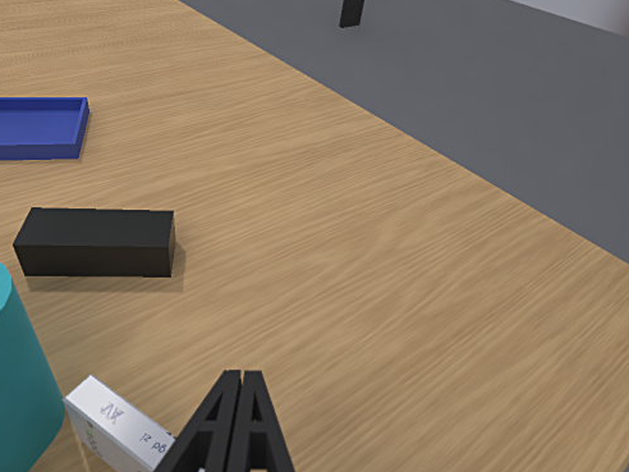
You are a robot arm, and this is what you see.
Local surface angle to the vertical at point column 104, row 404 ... 90 deg
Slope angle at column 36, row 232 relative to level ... 0 deg
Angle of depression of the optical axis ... 40 deg
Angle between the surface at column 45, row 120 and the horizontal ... 0 deg
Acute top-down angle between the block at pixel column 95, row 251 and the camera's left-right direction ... 8 deg
